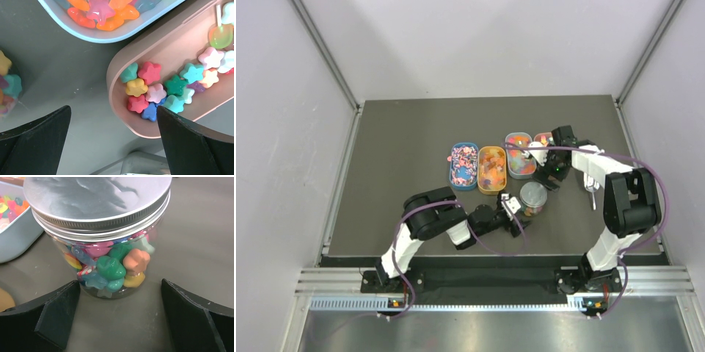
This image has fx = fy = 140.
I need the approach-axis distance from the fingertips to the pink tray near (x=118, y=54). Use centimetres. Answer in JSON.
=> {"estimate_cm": 2.9}
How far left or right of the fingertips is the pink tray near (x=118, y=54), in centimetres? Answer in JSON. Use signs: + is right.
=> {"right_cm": 0.5}
